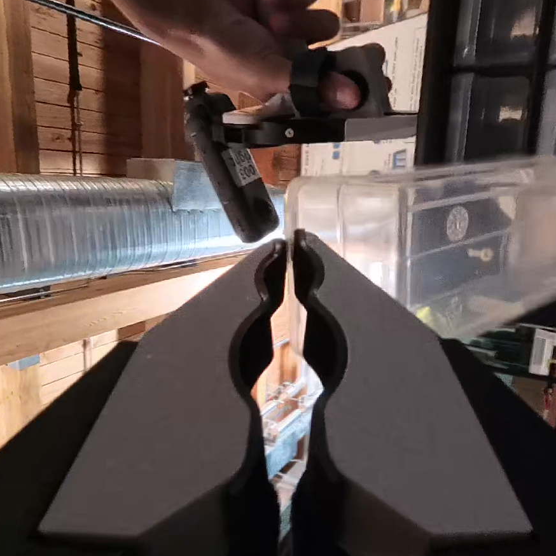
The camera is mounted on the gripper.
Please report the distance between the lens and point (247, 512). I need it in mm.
About 72 millimetres.
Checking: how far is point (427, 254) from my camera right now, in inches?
Approximately 5.8 inches.
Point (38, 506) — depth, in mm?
Close to 67 millimetres.
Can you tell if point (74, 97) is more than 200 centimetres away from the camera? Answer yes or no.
yes
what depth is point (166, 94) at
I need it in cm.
Its depth is about 348.7 centimetres.
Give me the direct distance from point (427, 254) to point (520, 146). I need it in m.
About 0.165 metres, straight-line.
